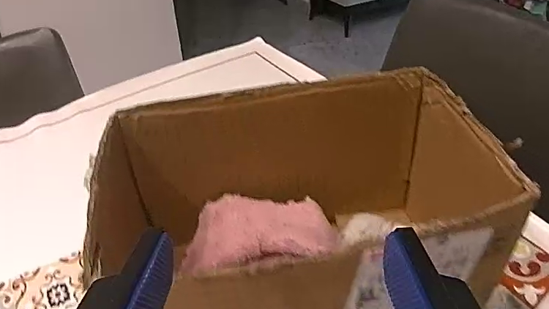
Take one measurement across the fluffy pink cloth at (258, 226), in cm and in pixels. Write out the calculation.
Actual size ≈ 9.6 cm
Opposite edges: (195, 236), (325, 216)
Apparent size = √((325 − 195)² + (236 − 216)²) = 132 px
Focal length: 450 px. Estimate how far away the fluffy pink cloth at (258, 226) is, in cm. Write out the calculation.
Distance = focal length × actual size / apparent size = 450 × 9.6 / 132 = 32.7 cm
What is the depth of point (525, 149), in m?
0.456
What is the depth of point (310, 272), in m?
0.193
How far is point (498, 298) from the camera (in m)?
0.314
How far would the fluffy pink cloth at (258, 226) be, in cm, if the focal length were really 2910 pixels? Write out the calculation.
Distance = focal length × actual size / apparent size = 2910 × 9.6 / 132 = 211.6 cm
